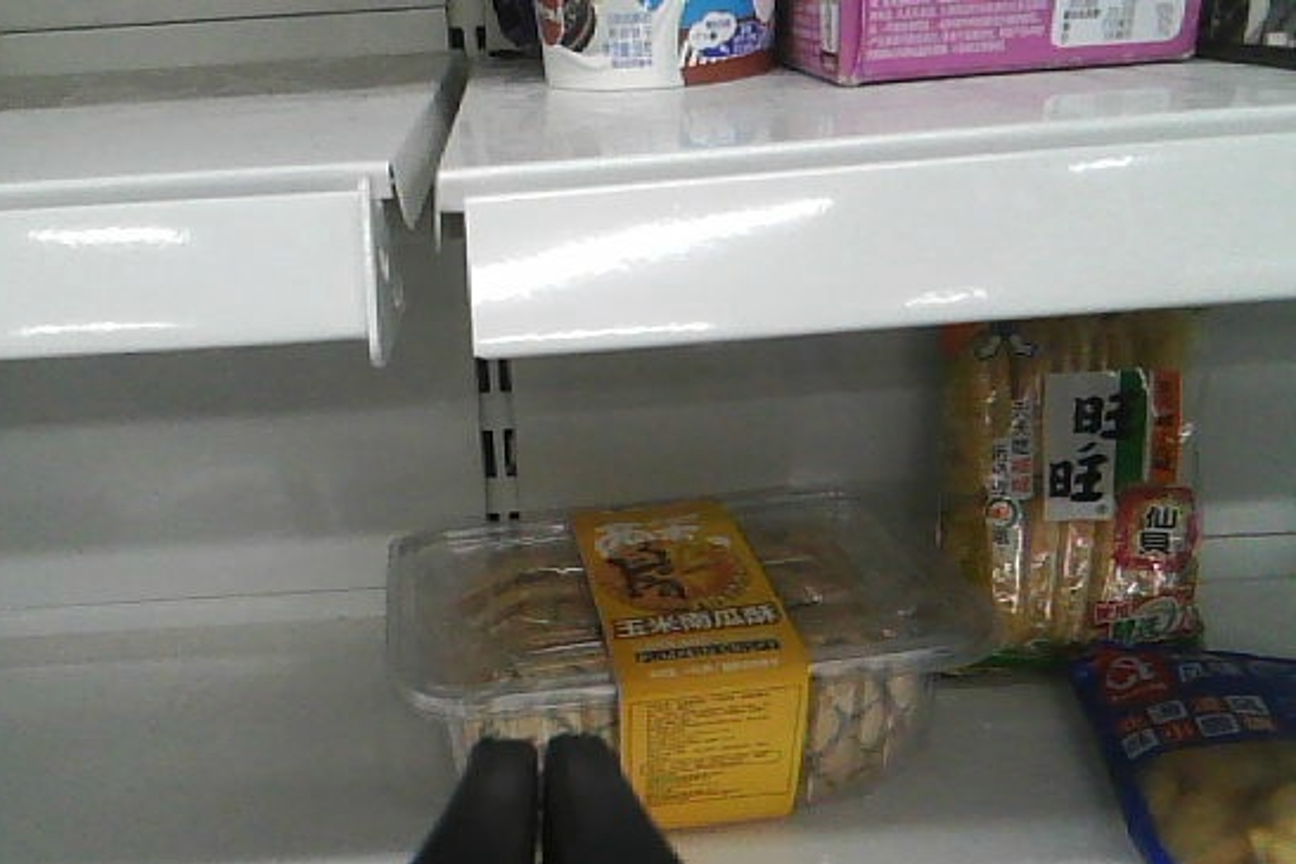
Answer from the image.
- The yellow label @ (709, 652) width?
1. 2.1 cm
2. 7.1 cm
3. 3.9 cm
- 2.
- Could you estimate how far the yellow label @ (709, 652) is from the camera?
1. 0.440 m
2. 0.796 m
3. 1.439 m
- 1.
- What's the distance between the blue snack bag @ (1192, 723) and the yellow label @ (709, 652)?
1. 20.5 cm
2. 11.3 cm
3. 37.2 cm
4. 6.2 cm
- 1.
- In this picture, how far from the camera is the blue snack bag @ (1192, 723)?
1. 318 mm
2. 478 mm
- 2.
